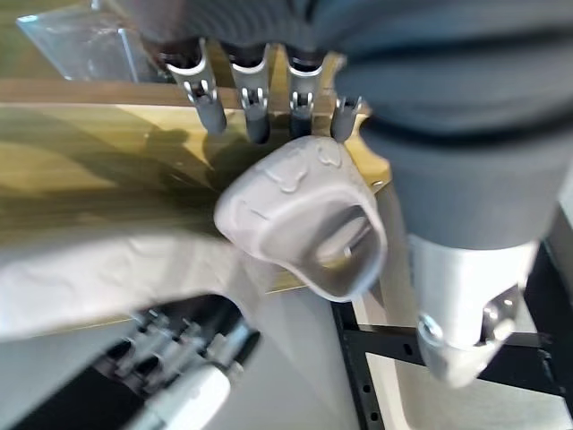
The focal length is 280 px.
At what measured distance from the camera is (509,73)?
4.6cm

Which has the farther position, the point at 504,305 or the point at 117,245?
the point at 117,245

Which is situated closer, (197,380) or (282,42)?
(282,42)

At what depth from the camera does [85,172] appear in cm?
17.4

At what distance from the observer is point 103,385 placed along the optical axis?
0.16 m

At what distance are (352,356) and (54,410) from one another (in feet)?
1.44

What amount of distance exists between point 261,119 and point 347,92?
9.6cm

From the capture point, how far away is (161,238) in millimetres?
157

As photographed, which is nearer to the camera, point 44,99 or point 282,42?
point 282,42

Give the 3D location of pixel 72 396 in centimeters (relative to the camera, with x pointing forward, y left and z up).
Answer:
(15.2, 12.0, -9.0)

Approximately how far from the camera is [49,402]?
147 mm

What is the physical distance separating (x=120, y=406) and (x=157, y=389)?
0.02m

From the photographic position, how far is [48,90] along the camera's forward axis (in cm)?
13.2

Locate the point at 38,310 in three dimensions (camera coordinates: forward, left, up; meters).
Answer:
(0.118, 0.108, -0.034)

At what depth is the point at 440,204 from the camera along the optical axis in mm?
67

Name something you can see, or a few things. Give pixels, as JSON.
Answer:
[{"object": "lilac slipper", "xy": [305, 224]}]

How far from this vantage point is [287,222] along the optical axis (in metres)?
0.16

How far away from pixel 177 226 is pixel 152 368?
8.6 cm
